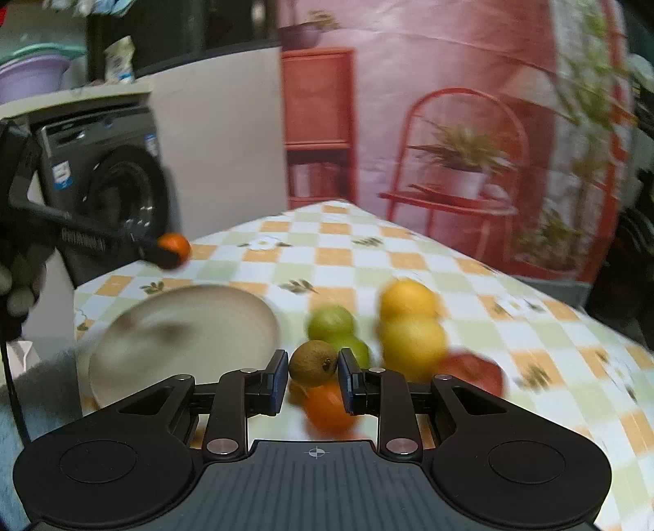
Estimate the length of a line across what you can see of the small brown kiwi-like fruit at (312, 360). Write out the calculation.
Physical size ≈ 2.3 cm
Opposite edges: (310, 387), (315, 340)
Apparent size = sqrt((315 - 310)^2 + (387 - 340)^2) = 47 px
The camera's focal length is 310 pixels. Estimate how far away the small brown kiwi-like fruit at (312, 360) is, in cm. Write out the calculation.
Distance = focal length * physical size / apparent size = 310 * 2.3 / 47 = 15.2 cm
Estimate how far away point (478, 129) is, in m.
0.705
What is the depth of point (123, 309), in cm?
35.2
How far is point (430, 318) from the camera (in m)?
0.251
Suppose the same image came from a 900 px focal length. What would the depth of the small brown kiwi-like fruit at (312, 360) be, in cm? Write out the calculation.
Distance = focal length * physical size / apparent size = 900 * 2.3 / 47 = 44.0 cm
